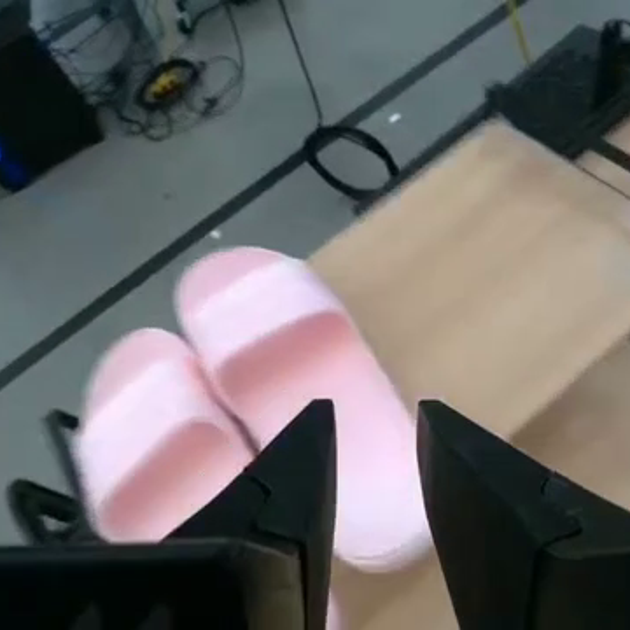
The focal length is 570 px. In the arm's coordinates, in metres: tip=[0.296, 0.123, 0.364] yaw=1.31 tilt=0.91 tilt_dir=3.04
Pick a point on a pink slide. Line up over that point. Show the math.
Pink slide: pixel (284, 350)
Going straight down, the gripper lands at: (435, 599)
Offset right in the image ≈ -0.073 m
Offset up in the image ≈ 0.121 m
Image right, in the arm's axes = (cos(yaw), sin(yaw)) = (cos(1.31), sin(1.31)) = (0.258, 0.966)
Image up, in the arm's axes = (-sin(yaw), cos(yaw)) = (-0.966, 0.258)
Move = offset right × image right + offset up × image up = -0.073 × (0.258, 0.966) + 0.121 × (-0.966, 0.258) = (-0.136, -0.039) m
Target = tip + move = (0.296, 0.123) + (-0.136, -0.039) = (0.160, 0.084) m
Length of the move = √((-0.136)² + (-0.039)²) = 0.141 m
Lined up to begin with (within 0.02 m)? 0.141 ≥ 0.02, so no
